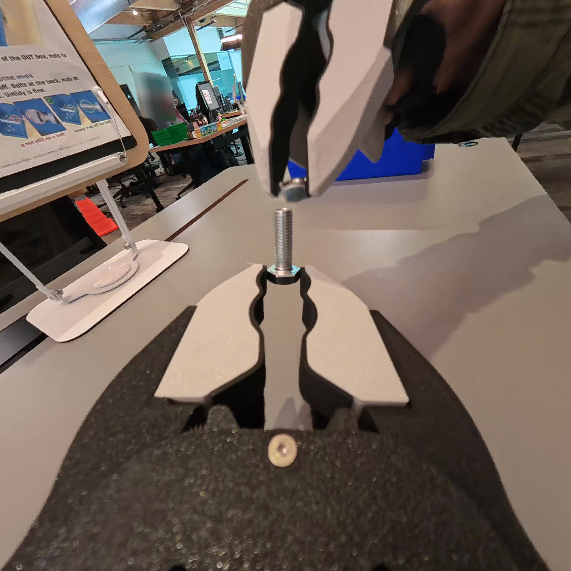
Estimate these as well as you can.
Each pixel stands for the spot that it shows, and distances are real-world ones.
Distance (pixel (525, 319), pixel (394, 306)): 9.7cm.
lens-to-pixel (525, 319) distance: 19.5cm.
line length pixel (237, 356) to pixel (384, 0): 13.9cm.
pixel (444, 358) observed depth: 18.6cm.
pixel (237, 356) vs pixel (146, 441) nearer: Pixel (146, 441).
